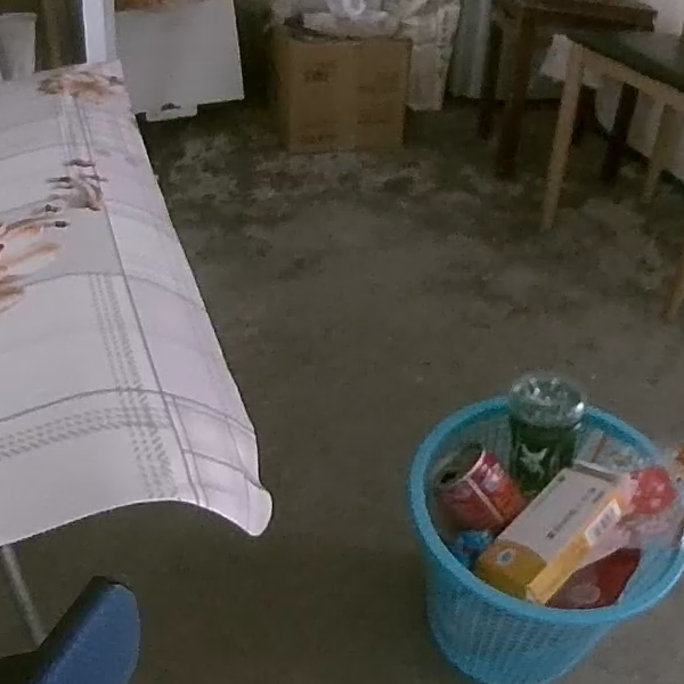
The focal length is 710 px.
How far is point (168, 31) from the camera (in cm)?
143.5
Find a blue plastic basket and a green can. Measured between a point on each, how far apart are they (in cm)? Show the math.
Blue plastic basket: at (520, 646), depth ≈ 56.6 cm
Green can: at (545, 430), depth ≈ 60.2 cm
Difference across the image ≈ 18.4 cm
Depth difference = 60.2 - 56.6 = 3.6 cm
Straight-line distance = sqrt(difference across the image^2 + depth difference^2) = sqrt(18.4^2 + 3.6^2) = 18.7 cm
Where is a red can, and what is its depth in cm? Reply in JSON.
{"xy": [480, 487], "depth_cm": 57.9}
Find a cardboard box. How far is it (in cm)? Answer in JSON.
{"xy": [343, 88], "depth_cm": 144.7}
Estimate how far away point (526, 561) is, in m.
0.535
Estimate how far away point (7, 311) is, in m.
0.298
